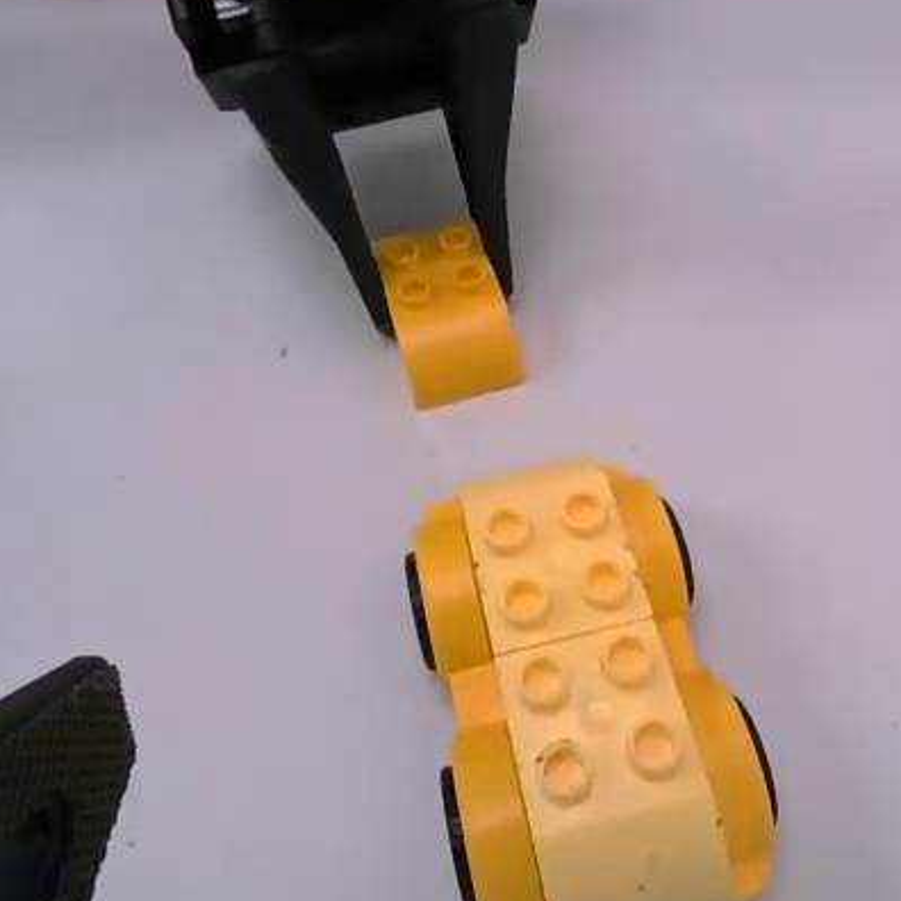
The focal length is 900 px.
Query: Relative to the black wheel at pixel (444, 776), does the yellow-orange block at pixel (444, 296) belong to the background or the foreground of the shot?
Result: the background
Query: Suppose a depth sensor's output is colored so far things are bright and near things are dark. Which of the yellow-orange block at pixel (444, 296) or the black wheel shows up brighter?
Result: the yellow-orange block
